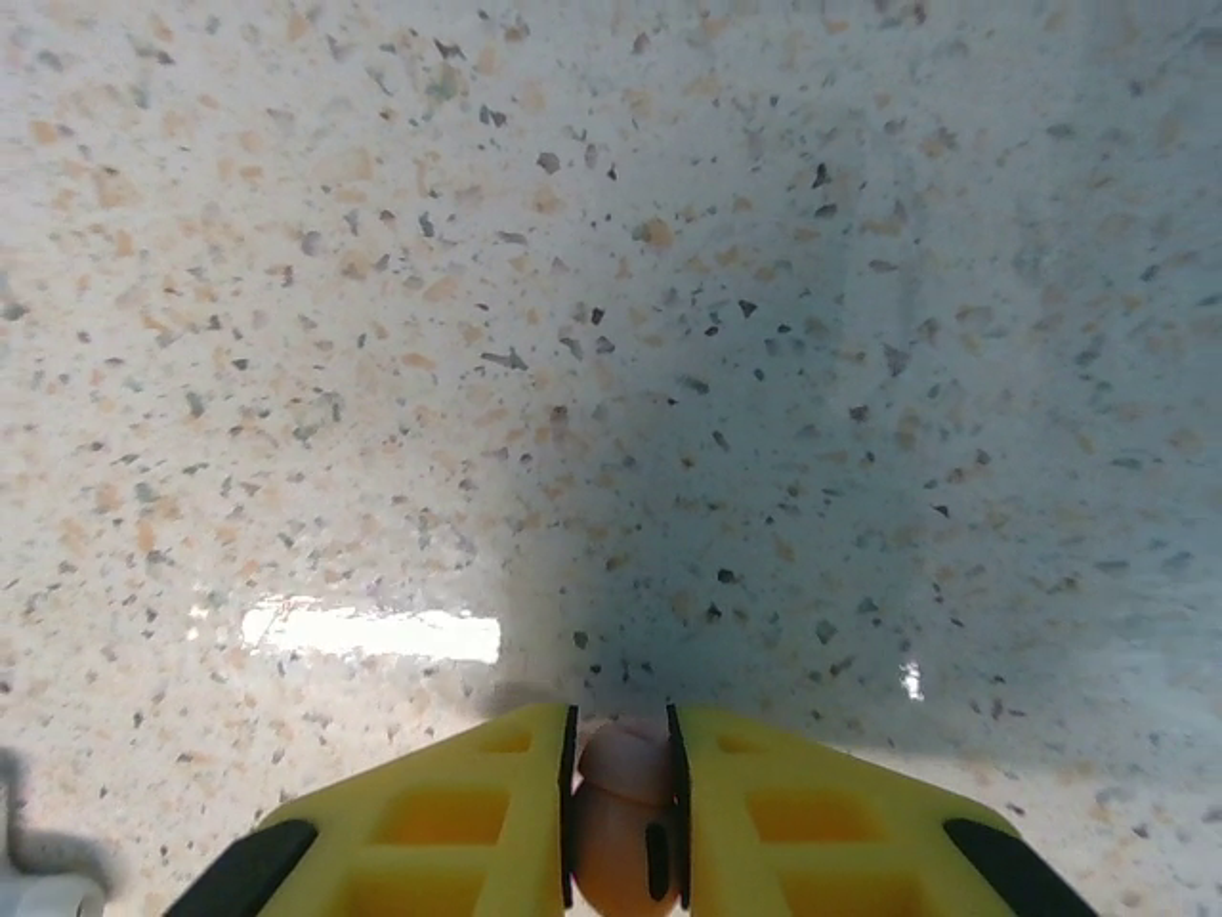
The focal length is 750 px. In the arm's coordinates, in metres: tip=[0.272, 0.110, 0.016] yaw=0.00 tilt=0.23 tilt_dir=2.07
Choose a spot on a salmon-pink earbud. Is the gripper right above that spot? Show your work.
Salmon-pink earbud: pixel (615, 812)
Going straight down, the gripper lands at: (624, 743)
Error right in the image ≈ 0.000 m
Error up in the image ≈ -0.002 m
Image right, in the arm's axes = (cos(yaw), sin(yaw)) = (cos(0.00), sin(0.00)) = (1.000, 0.000)
Image up, in the arm's axes = (-sin(yaw), cos(yaw)) = (0.000, 1.000)
Move = error right × image right + error up × image up = 0.000 × (1.000, 0.000) + (-0.002) × (0.000, 1.000) = (0.000, -0.002) m
Target = tip + move = (0.272, 0.110) + (0.000, -0.002) = (0.272, 0.108) m
Distance to move = √(0.000² + (-0.002)²) = 0.002 m
Lined up (within 0.02 m)? 0.002 < 0.02, so yes
